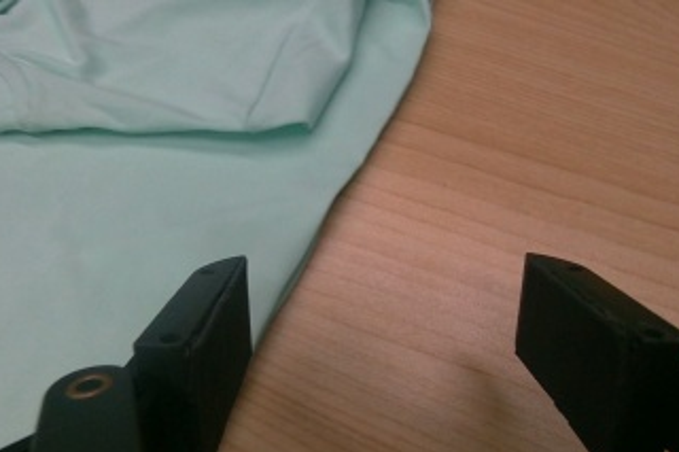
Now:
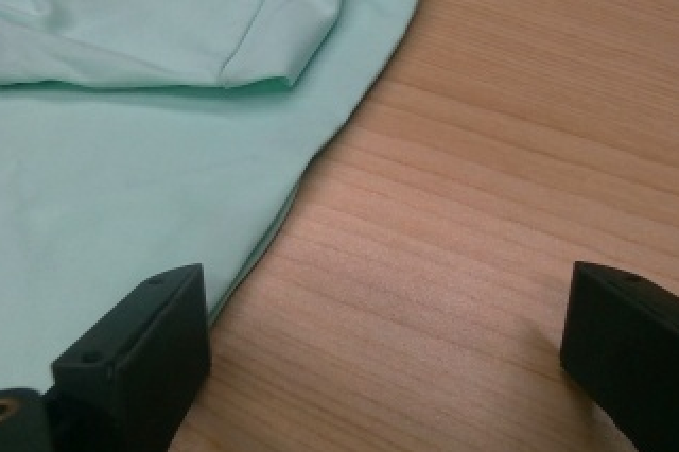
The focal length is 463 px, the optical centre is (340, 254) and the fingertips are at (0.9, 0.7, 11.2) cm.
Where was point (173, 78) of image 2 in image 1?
[203, 124]
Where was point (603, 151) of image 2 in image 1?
[596, 186]
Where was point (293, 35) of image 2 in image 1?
[311, 81]
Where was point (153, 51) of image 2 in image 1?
[183, 98]
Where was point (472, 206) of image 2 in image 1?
[478, 241]
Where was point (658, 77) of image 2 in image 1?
[646, 114]
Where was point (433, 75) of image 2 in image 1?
[440, 115]
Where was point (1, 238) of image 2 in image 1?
[53, 276]
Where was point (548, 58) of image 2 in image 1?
[545, 97]
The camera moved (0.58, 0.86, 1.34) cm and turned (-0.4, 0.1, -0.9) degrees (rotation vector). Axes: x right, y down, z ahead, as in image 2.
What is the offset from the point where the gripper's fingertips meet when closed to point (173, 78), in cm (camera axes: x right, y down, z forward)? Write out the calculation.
Same point in image 1: (203, 124)
Lens distortion: small
With the camera's turn undone = (203, 124) rotated by (0.4, -0.1, 0.9) degrees = (204, 118)
Parallax in y = 118 − 78 = 40 px
Pixels from centre = 118 − 254 = -136 px
Depth = (focal length × move down − pixels from centre × move ahead) ÷ parallax = (463 × 0.86 − (-136) × 1.34) ÷ 40 = (398.18 − (-182.24)) ÷ 40 = 580.42 ÷ 40 = 14.5 cm
Right of the camera = (x − centre x) × depth ÷ focal length = (173 − 340) × 14.5 ÷ 463 = -5.2 cm
Down from the camera = (y − centre y) × depth ÷ focal length = (78 − 254) × 14.5 ÷ 463 = -5.5 cm
Offset = (right, down, depth) − fingertips = (-5.2, -5.5, 14.5) − (0.9, 0.7, 11.2) = (-6.1, -6.2, 3.3) cm
Would the fingertips close on that exact spot? no
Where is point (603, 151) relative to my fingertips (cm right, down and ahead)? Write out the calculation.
Same point in image 1: (596, 186)
Lens distortion: small
With the camera's turn undone = (596, 186) rotated by (0.4, -0.1, 0.9) degrees = (596, 187)
Parallax in y = 187 − 151 = 36 px
Pixels from centre = 187 − 254 = -67 px
Depth = (focal length × move down − pixels from centre × move ahead) ÷ parallax = (463 × 0.86 − (-67) × 1.34) ÷ 36 = (398.18 − (-89.78)) ÷ 36 = 487.96 ÷ 36 = 13.6 cm
Right of the camera = (x − centre x) × depth ÷ focal length = (603 − 340) × 13.6 ÷ 463 = 7.7 cm
Down from the camera = (y − centre y) × depth ÷ focal length = (151 − 254) × 13.6 ÷ 463 = -3.0 cm
Offset = (right, down, depth) − fingertips = (7.7, -3.0, 13.6) − (0.9, 0.7, 11.2) = (6.8, -3.7, 2.4) cm
Would the fingertips close on that exact spot? no
